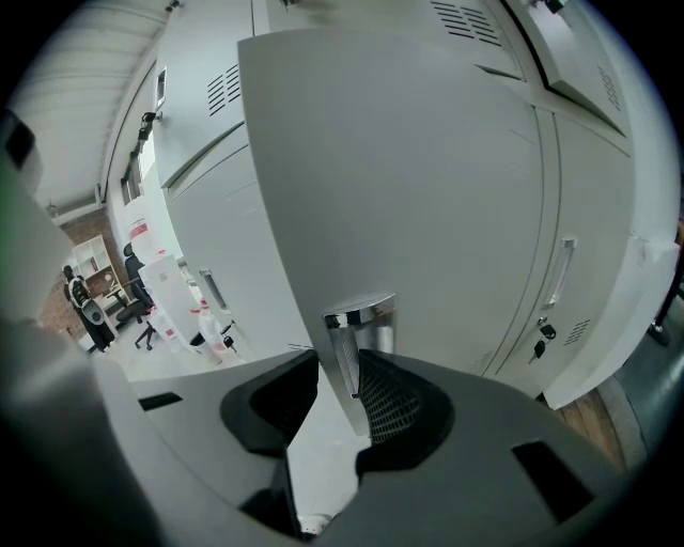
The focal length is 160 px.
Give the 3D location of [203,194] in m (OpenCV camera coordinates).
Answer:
(-0.206, -0.113, 0.189)

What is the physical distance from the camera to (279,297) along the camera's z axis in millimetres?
235

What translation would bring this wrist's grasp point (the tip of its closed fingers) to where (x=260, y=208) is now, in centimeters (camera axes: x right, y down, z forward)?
(-9.0, -12.7, 7.2)

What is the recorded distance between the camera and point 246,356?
1.252 feet

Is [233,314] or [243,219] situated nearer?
[243,219]

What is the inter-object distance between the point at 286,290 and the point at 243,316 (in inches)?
5.97

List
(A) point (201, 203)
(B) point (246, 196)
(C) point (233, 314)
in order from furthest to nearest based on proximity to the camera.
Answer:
(C) point (233, 314) > (A) point (201, 203) > (B) point (246, 196)

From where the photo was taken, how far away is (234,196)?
0.584ft

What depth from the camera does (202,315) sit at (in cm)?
79.8

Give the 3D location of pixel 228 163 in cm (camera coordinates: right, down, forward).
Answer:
(-14.2, -13.5, 16.0)

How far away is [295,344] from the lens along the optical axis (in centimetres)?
28.2

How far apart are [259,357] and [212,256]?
27.5 centimetres

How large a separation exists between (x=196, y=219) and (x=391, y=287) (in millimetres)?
312

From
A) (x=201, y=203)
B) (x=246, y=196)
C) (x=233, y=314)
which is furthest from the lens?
(x=233, y=314)

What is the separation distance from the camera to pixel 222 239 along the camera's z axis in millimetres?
215

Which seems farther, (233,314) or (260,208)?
(233,314)

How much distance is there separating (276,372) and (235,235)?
0.21 meters

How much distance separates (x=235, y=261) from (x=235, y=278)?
0.04 meters

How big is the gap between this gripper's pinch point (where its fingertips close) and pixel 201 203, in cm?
27.6

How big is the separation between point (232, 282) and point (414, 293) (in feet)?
0.92

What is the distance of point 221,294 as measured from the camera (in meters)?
0.28

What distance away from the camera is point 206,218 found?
20.6cm

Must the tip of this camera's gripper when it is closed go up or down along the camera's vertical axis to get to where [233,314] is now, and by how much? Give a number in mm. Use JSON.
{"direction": "down", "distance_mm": 42}

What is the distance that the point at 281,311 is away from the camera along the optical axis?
25.0cm

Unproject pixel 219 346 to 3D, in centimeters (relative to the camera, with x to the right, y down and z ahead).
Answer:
(-74.1, 47.6, 80.5)
